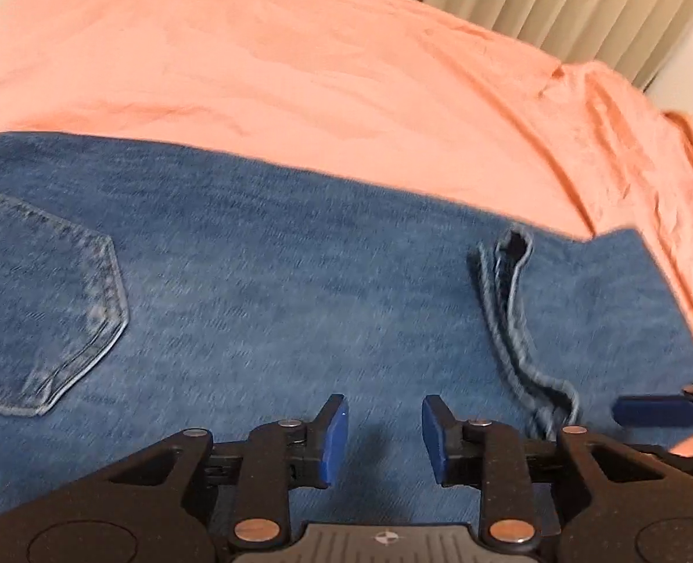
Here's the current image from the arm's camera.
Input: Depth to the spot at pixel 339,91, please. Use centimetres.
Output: About 41.6 cm.
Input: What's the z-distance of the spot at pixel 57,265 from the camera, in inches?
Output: About 7.7 in.
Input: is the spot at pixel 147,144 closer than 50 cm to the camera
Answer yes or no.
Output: Yes.
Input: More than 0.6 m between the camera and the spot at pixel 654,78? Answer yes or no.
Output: Yes.
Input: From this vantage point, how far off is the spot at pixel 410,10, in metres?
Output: About 0.717 m.
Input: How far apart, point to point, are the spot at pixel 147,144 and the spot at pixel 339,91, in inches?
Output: About 8.8 in.
